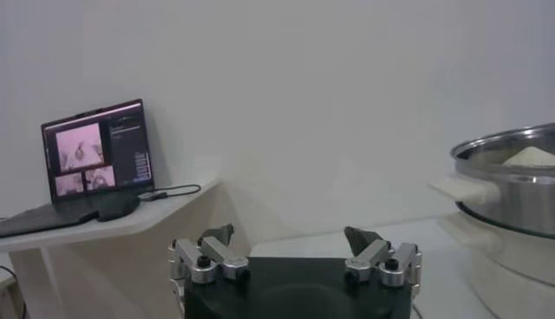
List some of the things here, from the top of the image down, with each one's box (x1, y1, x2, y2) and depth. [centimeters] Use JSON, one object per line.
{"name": "black laptop", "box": [0, 100, 153, 238], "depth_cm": 84.7}
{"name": "metal steamer pot", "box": [451, 123, 555, 238], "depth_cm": 29.8}
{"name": "black cable", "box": [137, 184, 202, 202], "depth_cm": 69.1}
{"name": "black computer mouse", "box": [97, 193, 140, 222], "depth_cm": 56.1}

